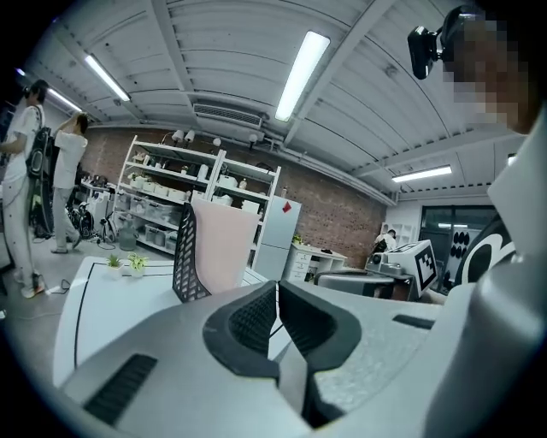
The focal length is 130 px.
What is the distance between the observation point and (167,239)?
179.0 cm

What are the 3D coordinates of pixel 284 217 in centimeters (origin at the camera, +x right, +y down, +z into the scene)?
(15.5, -0.5, 227.3)

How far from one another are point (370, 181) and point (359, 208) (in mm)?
935

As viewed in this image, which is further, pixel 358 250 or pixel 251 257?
pixel 358 250

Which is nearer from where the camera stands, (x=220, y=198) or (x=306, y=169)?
(x=220, y=198)

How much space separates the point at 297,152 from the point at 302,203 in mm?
1173

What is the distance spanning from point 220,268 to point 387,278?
0.346 meters

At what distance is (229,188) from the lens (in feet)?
6.750

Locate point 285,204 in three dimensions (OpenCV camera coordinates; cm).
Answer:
(17.0, -24.8, 226.2)

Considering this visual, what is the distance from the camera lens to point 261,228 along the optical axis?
2.170m

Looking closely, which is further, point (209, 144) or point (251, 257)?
point (209, 144)

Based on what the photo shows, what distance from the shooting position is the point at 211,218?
0.321 metres

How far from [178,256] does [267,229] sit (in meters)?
1.869

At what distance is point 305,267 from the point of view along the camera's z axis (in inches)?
99.68

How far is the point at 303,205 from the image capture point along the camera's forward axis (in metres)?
3.075

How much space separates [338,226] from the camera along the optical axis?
3.286 metres

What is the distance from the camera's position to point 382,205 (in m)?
3.663

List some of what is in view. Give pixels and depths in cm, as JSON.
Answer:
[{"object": "folder", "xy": [221, 252], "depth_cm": 30.7}]
